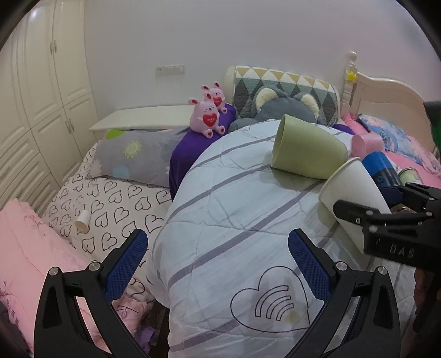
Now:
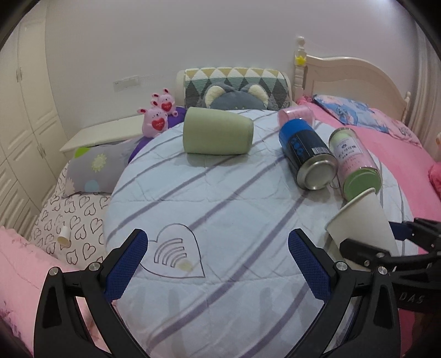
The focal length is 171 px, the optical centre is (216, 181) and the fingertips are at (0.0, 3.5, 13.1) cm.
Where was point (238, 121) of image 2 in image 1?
[335, 144]
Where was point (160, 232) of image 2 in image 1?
[261, 276]
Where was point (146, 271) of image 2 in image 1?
[244, 327]
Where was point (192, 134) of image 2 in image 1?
[288, 149]
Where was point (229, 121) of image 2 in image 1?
[330, 143]
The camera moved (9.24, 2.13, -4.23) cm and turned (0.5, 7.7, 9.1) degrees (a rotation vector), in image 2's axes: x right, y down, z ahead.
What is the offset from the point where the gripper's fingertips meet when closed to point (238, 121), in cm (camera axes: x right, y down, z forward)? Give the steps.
In image 1: (335, 144)
Lens distortion: too large to triangulate
Estimated depth ≈ 24.5 cm
Right of the camera ≈ 3.2 cm
Down from the camera ≈ -9.0 cm
From the fingertips = (right, down, depth) - fingertips = (3.2, -9.0, 24.5) - (0.0, 3.5, 13.1) = (3.2, -12.5, 11.4) cm
Between the fingers? no
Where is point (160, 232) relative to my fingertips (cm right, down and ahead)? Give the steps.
In image 1: (261, 276)
Lens distortion: too large to triangulate
Estimated depth ≈ 17.0 cm
Right of the camera ≈ -6.1 cm
Down from the camera ≈ 5.5 cm
From the fingertips = (right, down, depth) - fingertips = (-6.1, 5.5, 17.0) - (0.0, 3.5, 13.1) = (-6.1, 2.0, 3.9) cm
Between the fingers? no
